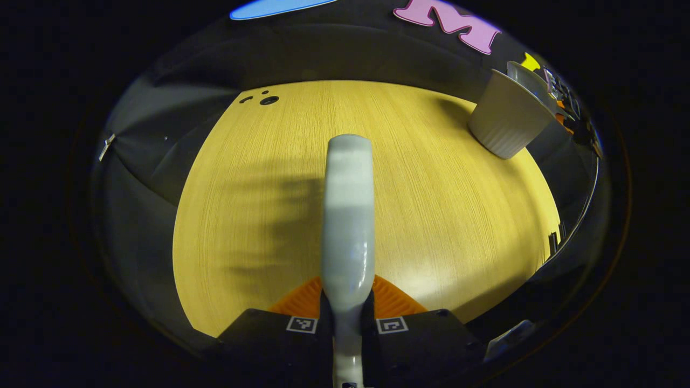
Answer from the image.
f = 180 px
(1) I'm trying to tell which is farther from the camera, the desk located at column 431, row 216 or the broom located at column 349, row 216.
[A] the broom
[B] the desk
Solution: [B] the desk
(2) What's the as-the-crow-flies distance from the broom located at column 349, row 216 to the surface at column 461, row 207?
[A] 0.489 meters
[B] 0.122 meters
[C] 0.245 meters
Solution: [C] 0.245 meters
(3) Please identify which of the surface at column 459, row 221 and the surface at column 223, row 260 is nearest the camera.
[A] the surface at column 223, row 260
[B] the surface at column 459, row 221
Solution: [A] the surface at column 223, row 260
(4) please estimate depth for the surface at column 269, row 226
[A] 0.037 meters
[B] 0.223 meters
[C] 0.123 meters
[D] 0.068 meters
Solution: [B] 0.223 meters
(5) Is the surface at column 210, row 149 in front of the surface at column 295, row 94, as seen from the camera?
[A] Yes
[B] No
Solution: [A] Yes
